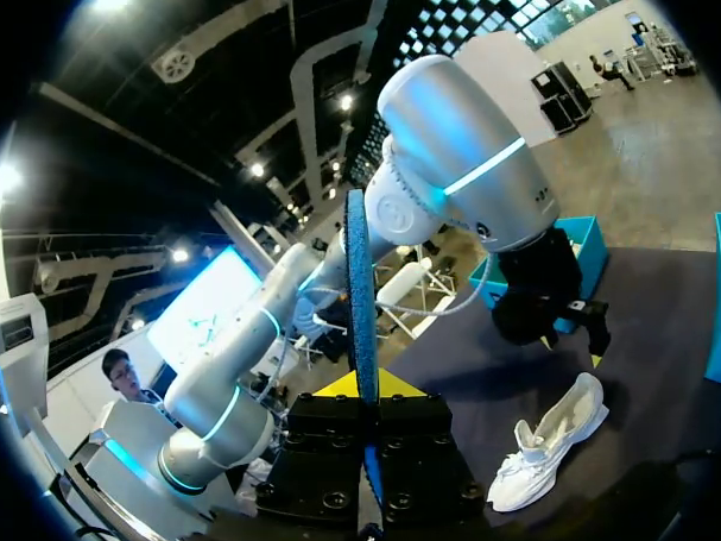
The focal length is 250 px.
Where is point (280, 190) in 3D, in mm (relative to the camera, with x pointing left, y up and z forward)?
(2226, 2220, 6492)

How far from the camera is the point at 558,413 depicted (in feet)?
0.936

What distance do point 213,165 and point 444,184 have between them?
5.892 metres

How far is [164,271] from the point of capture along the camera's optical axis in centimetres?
474.3

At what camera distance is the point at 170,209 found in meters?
4.319

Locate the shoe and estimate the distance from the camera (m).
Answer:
[551, 450], 0.219 m

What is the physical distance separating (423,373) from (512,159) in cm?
77.4

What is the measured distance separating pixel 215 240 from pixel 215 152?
7.557 ft

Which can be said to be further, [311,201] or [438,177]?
[311,201]

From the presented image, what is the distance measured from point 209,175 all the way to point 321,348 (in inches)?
177.16

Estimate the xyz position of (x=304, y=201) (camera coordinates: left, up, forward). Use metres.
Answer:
(1.576, 1.938, 6.742)

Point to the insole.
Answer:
(361, 284)

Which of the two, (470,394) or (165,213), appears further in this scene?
(165,213)

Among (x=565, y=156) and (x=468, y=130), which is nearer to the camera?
(x=468, y=130)

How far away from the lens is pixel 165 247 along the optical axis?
4.744 meters

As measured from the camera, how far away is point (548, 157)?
3200 millimetres

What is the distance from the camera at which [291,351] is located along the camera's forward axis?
432.9cm

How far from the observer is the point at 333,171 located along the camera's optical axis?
6800 mm

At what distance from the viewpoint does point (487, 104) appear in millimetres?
151
